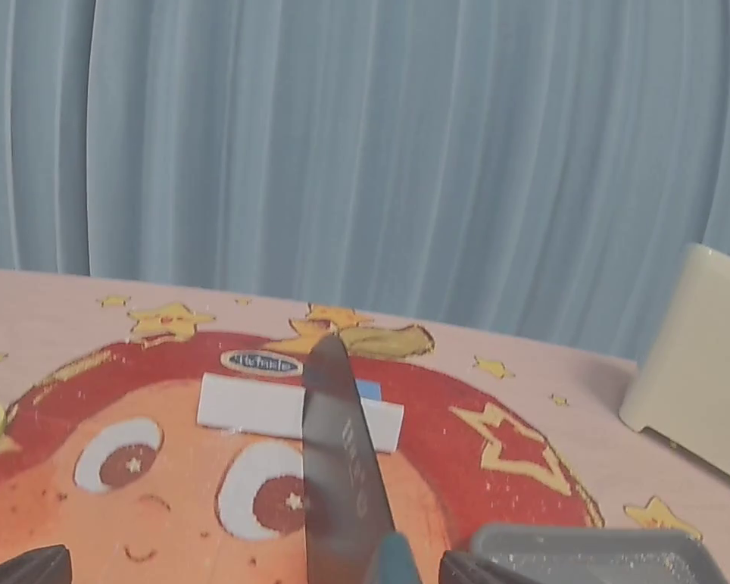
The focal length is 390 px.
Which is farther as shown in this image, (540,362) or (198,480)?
(540,362)

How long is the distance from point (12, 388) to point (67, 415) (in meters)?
0.057

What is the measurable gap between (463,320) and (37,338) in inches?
36.08

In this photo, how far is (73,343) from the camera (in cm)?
25.4

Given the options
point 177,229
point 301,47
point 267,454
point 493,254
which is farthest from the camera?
point 493,254

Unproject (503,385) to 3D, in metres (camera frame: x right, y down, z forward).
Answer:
(0.122, 0.077, 0.338)

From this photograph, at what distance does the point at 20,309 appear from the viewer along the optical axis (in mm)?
290

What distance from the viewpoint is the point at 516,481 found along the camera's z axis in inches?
8.49

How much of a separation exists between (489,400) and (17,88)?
1208 millimetres

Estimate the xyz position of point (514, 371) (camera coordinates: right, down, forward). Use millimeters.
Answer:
(145, 72, 375)

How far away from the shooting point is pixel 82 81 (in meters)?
0.743

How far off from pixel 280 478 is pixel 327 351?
2.69 inches

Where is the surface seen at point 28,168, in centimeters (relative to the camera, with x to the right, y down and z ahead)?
(-84.4, -37.1, 78.2)

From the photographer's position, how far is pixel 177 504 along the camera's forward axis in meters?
0.143

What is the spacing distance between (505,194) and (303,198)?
46.1 cm

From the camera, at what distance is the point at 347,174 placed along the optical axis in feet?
2.872

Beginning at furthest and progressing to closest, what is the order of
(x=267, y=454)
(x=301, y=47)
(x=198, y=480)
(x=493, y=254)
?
(x=493, y=254) > (x=301, y=47) > (x=267, y=454) > (x=198, y=480)

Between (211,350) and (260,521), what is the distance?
17.2 cm

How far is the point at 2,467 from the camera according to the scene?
0.408 ft

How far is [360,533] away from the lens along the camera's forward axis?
10.4cm

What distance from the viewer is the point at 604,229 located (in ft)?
3.173

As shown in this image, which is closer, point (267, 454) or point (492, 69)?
point (267, 454)

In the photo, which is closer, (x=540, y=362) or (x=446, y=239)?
(x=540, y=362)
